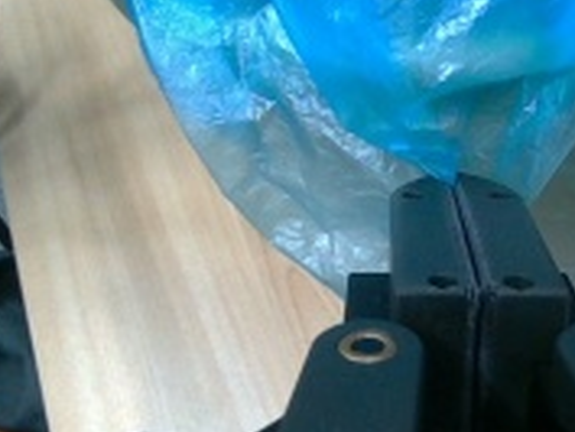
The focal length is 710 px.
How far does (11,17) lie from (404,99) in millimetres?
495

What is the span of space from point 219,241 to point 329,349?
28.0 centimetres

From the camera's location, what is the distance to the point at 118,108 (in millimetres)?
435

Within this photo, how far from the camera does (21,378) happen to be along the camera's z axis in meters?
0.382

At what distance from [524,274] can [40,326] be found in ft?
1.047

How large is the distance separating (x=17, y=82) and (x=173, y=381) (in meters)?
0.264

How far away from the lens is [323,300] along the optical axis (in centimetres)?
31.2

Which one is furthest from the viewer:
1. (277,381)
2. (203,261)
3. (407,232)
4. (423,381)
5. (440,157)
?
(203,261)

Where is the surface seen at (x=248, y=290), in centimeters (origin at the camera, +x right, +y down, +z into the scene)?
(-1.7, 3.4, 32.9)

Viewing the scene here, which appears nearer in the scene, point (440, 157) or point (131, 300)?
point (440, 157)

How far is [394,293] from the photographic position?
3.10 inches

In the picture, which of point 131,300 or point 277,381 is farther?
point 131,300

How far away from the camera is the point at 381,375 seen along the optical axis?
6.8 centimetres

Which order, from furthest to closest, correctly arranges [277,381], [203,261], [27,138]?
[27,138] > [203,261] > [277,381]

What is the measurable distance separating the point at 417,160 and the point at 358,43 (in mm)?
21

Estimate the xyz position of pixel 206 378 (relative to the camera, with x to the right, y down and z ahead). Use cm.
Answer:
(-3.4, 7.0, 31.1)

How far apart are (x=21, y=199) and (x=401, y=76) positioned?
353 mm

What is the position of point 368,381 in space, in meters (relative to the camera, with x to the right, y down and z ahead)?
(0.008, 0.016, 0.067)

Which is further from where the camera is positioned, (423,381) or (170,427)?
(170,427)

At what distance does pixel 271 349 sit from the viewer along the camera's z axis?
0.308 metres

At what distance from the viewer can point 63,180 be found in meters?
0.414

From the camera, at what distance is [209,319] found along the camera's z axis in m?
0.328

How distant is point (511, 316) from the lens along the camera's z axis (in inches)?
2.96
